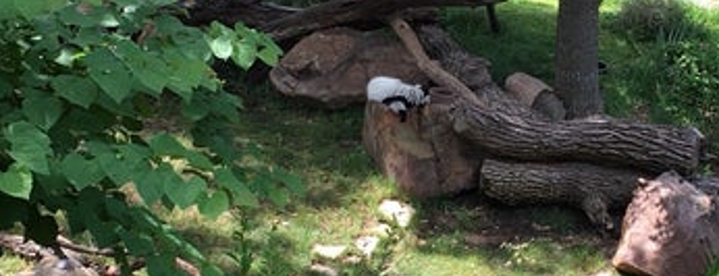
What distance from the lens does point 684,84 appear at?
7.72m

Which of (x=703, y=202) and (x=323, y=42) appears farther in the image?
(x=323, y=42)

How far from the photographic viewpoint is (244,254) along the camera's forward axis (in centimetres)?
302

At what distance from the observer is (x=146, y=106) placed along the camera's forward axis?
10.0 ft

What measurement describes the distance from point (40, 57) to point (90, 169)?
40cm

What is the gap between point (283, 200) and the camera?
9.13ft

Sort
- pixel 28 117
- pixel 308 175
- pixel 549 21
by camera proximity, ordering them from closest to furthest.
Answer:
pixel 28 117
pixel 308 175
pixel 549 21

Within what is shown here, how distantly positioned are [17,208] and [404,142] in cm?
418

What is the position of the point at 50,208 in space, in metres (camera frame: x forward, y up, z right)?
(2.66, -0.16, -0.67)

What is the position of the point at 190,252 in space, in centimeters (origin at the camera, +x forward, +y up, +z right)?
(286, -27, -40)

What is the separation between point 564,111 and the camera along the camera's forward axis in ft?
24.0

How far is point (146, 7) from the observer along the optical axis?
280 cm

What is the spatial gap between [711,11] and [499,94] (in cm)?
429

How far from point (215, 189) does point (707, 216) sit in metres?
3.84

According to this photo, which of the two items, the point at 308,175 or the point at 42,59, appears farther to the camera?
the point at 308,175

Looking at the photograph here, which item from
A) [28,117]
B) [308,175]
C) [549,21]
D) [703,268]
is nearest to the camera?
[28,117]

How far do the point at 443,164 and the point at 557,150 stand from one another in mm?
660

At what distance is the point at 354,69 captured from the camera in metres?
7.57

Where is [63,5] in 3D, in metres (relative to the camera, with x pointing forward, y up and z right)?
(2.62, 0.29, -0.64)

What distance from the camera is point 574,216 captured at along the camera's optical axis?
6466mm

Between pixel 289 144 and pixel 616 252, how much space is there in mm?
2196

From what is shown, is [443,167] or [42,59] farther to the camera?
[443,167]

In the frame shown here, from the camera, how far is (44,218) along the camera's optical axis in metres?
2.79
